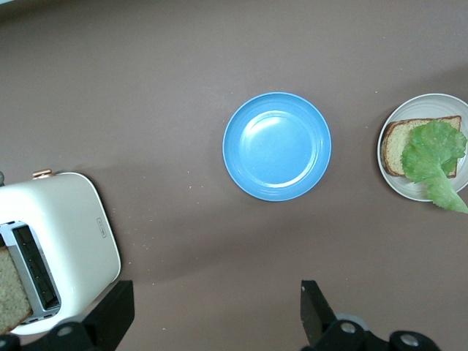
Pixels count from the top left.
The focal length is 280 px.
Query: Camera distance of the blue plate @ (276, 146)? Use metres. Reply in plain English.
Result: The z-distance from the camera to the blue plate @ (276, 146) is 0.532 metres.
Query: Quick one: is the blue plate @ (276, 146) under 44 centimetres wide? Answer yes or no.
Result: yes
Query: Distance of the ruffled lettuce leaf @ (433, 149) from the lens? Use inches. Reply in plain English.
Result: From the lens, the ruffled lettuce leaf @ (433, 149) is about 19.3 inches away.
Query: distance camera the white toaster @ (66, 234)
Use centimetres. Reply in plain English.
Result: In this image, the depth of the white toaster @ (66, 234) is roughly 41.6 centimetres.
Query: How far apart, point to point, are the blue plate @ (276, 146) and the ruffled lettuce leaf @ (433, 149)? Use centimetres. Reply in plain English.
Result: Measured in 3D, the distance from the blue plate @ (276, 146) to the ruffled lettuce leaf @ (433, 149) is 27.1 centimetres.
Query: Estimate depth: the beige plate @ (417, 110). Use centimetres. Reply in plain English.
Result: The distance between the lens and the beige plate @ (417, 110) is 52.5 centimetres.
